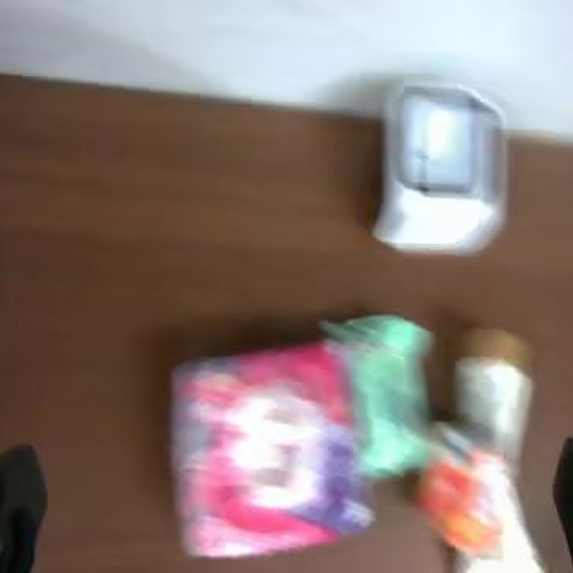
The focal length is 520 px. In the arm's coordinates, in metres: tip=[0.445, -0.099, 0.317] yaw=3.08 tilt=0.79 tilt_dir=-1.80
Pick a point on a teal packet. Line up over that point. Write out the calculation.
Teal packet: at (385, 390)
Spot straight below the gripper: (238, 463)
Offset right in the picture ~ 0.111 m
Offset up in the picture ~ 0.053 m
Picture right, in the arm's axes = (cos(yaw), sin(yaw)) = (cos(3.08), sin(3.08)) = (-0.998, 0.062)
Picture up, in the arm's axes = (-sin(yaw), cos(yaw)) = (-0.062, -0.998)
Move = offset right * picture right + offset up * picture up = 0.111 * (-0.998, 0.062) + 0.053 * (-0.062, -0.998) = (-0.114, -0.046) m
Target = tip + move = (0.445, -0.099) + (-0.114, -0.046) = (0.331, -0.145) m
Distance to move = sqrt((-0.114)**2 + (-0.046)**2) = 0.123 m
Lined up already (within 0.02 m)? 0.123 >= 0.02, so no
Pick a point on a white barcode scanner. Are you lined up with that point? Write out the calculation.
White barcode scanner: at (441, 164)
Spot straight below the gripper: (238, 463)
Offset right in the picture ~ 0.161 m
Offset up in the picture ~ 0.240 m
Picture right, in the arm's axes = (cos(yaw), sin(yaw)) = (cos(3.08), sin(3.08)) = (-0.998, 0.062)
Picture up, in the arm's axes = (-sin(yaw), cos(yaw)) = (-0.062, -0.998)
Move = offset right * picture right + offset up * picture up = 0.161 * (-0.998, 0.062) + 0.240 * (-0.062, -0.998) = (-0.176, -0.230) m
Target = tip + move = (0.445, -0.099) + (-0.176, -0.230) = (0.269, -0.329) m
Distance to move = sqrt((-0.176)**2 + (-0.230)**2) = 0.290 m
Lined up (within 0.02 m)? 0.290 >= 0.02, so no
